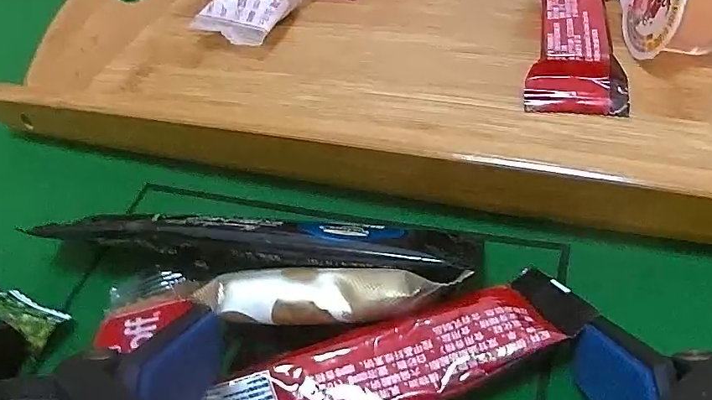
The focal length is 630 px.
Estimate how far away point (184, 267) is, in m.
0.182
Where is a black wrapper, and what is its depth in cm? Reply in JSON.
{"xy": [262, 240], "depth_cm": 15.9}
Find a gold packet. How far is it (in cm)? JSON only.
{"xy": [321, 294], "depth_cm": 14.3}
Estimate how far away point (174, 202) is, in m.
0.221
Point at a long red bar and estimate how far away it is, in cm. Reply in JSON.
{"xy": [464, 340], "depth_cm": 13.2}
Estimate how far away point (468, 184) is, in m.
0.188
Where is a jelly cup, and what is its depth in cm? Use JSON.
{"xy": [673, 5], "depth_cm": 20.5}
